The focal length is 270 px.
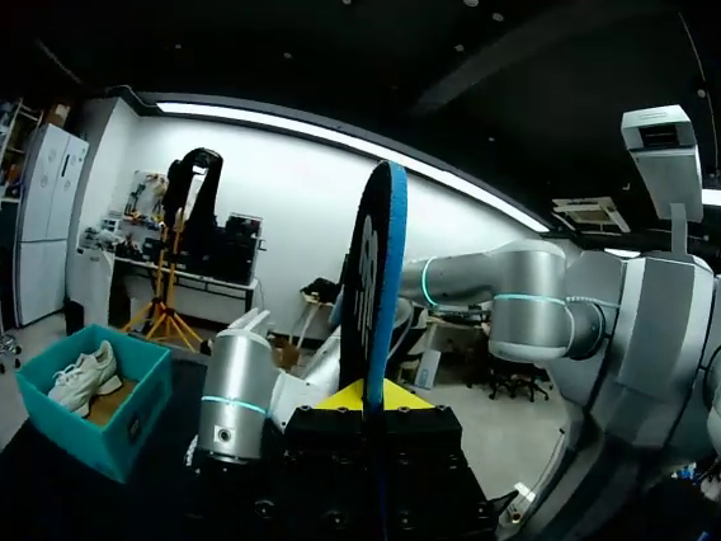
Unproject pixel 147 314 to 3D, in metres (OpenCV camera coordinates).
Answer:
(-2.204, 0.426, 2.099)

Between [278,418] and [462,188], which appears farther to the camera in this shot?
[462,188]

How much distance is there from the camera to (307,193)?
117.27 inches

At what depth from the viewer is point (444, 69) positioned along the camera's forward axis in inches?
71.70

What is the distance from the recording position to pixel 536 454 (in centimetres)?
152.9

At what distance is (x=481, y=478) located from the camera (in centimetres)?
130.0

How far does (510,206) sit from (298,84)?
3.297 metres

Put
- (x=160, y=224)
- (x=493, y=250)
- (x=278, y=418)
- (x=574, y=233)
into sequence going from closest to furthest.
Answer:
(x=278, y=418) → (x=493, y=250) → (x=160, y=224) → (x=574, y=233)

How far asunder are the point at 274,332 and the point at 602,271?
3111 millimetres

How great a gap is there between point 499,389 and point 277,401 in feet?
11.687

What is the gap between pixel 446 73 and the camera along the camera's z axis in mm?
1811

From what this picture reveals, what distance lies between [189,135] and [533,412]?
17.385 ft

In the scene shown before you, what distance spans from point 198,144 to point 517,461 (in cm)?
454.1

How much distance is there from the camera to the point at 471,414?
88.51 inches

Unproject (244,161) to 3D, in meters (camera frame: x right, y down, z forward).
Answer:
(-1.357, -1.260, 2.733)

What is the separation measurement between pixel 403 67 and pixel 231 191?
2.309m

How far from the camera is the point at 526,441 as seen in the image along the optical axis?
5.747 feet

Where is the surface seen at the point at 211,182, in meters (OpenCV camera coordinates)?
(-1.281, -0.757, 1.956)

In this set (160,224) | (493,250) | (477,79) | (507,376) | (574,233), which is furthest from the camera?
(574,233)

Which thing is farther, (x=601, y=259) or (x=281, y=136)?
(x=281, y=136)

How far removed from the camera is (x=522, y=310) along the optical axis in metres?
0.322

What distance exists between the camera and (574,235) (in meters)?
3.367

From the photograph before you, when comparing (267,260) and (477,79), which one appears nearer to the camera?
(477,79)
